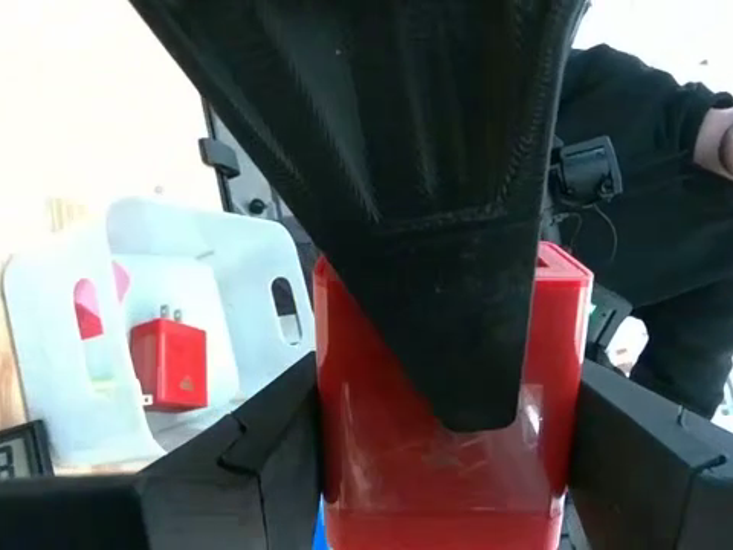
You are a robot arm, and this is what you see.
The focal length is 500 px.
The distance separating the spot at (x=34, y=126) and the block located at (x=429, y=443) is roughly 0.343 meters.
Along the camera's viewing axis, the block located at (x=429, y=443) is 0.080 meters out.
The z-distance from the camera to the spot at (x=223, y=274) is 0.427 meters.
